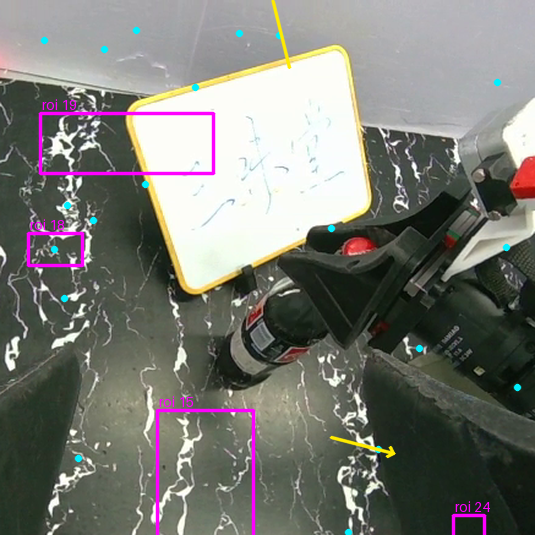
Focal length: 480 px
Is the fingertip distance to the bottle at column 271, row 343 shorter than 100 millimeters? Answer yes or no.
no
